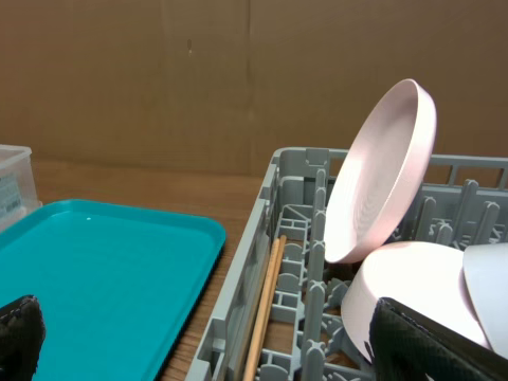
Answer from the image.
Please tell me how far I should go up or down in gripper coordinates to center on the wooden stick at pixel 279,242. In the gripper's frame, the vertical correction needed to align with the wooden stick at pixel 279,242 is 153 mm down.
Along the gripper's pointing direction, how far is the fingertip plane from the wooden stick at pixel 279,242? Along the tool axis, the wooden stick at pixel 279,242 sits beyond the tool tip by 268 mm.
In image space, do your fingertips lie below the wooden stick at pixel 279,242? Yes.
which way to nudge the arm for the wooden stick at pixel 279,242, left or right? Compared with the jaws, the wooden stick at pixel 279,242 is off to the right.
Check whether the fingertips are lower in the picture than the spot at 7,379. No.
